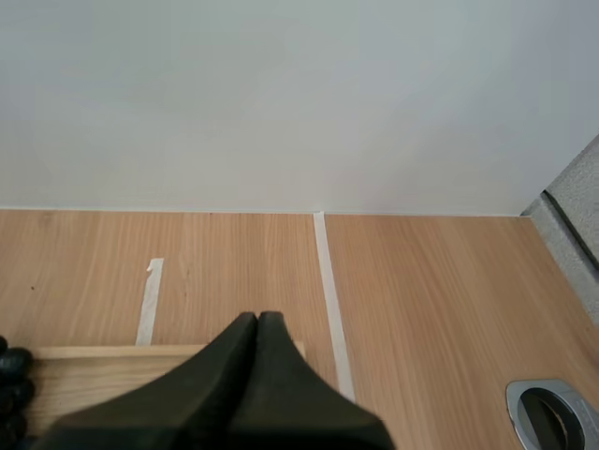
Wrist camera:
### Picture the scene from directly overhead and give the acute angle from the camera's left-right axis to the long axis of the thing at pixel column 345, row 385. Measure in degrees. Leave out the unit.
85

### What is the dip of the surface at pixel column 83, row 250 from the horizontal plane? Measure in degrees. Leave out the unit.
0

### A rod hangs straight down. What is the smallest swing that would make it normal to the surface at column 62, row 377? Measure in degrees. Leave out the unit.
3

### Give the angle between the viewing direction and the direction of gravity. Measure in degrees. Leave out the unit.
38

